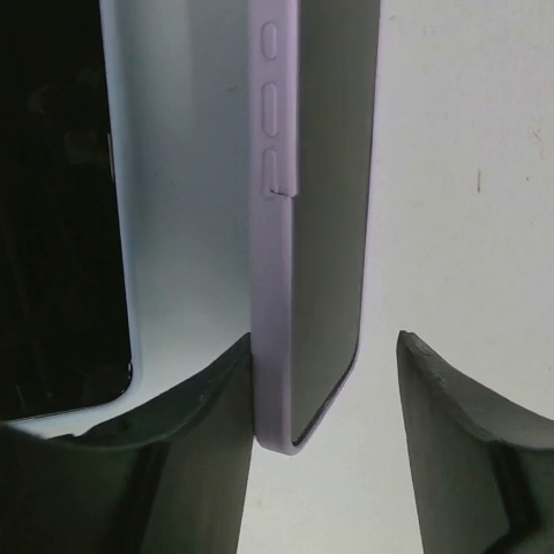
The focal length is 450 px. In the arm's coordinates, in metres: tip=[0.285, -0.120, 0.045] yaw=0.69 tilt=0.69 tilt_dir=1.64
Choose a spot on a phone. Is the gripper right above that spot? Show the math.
Phone: pixel (312, 46)
Spot straight below the gripper: (329, 334)
Offset right in the image ≈ -0.012 m
Offset up in the image ≈ 0.083 m
Image right, in the arm's axes = (cos(yaw), sin(yaw)) = (cos(0.69), sin(0.69)) = (0.771, 0.637)
Image up, in the arm's axes = (-sin(yaw), cos(yaw)) = (-0.637, 0.771)
Move = offset right · image right + offset up · image up = -0.012 · (0.771, 0.637) + 0.083 · (-0.637, 0.771) = (-0.062, 0.056) m
New position = tip + move = (0.285, -0.120) + (-0.062, 0.056) = (0.223, -0.064) m
Distance to move = √((-0.062)² + 0.056²) = 0.084 m
Lined up (within 0.02 m)? 0.084 ≥ 0.02, so no
